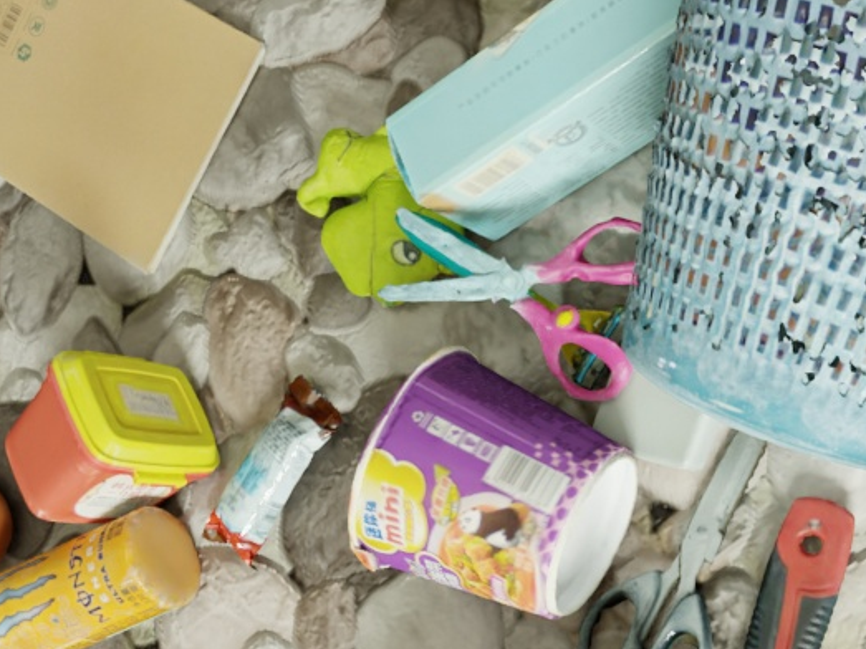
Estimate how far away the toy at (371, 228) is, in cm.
78.2
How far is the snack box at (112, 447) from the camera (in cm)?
82.2
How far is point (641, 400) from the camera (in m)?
0.68
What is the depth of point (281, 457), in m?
0.79
